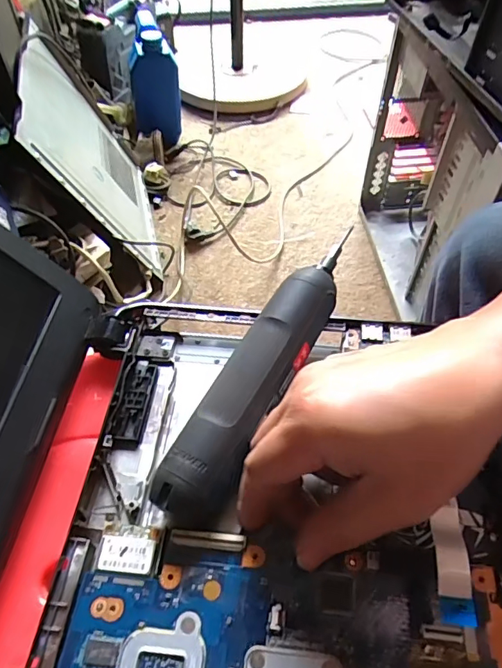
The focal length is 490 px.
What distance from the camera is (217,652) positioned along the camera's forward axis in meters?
0.21

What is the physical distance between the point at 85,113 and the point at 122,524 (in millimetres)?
720

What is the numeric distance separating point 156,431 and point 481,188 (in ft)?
1.57

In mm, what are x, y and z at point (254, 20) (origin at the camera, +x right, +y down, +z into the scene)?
(6, -534, 829)

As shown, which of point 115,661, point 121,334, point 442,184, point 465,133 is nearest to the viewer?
point 115,661

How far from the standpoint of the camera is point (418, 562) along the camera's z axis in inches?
9.23

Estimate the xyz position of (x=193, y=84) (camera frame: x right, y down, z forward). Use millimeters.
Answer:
(-135, -589, 1147)

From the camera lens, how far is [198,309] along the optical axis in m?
0.33

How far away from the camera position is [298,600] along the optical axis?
0.742 feet

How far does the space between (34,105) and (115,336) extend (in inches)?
18.77

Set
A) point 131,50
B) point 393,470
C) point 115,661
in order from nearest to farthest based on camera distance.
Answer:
point 393,470
point 115,661
point 131,50

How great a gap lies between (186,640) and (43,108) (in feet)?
2.18

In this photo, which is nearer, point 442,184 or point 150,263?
point 442,184

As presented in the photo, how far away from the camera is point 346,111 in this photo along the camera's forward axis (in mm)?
1041

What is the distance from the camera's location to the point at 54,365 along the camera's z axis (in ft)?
0.93

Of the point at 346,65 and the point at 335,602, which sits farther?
the point at 346,65

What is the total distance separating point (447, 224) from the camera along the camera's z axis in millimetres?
679

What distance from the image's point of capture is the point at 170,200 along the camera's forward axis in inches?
39.09

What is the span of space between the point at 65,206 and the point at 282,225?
42.5 cm

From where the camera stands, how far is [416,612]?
0.730 ft

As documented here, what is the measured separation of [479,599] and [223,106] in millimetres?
983

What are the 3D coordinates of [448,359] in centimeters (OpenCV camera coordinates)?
(8.6, 1.1, 21.1)

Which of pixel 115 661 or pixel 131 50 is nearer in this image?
pixel 115 661
